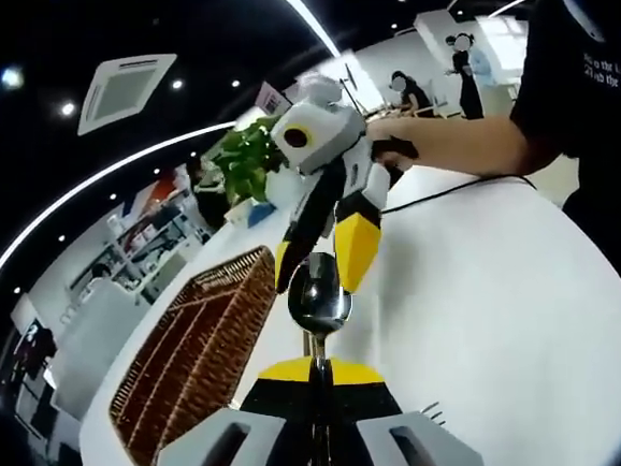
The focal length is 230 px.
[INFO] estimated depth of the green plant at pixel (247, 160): 0.620 m
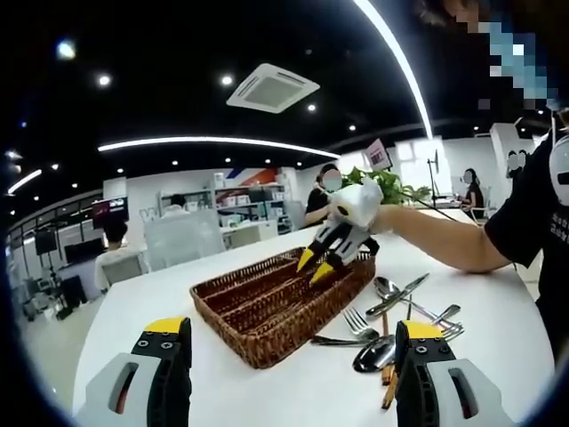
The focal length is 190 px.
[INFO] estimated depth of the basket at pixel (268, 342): 0.179 m
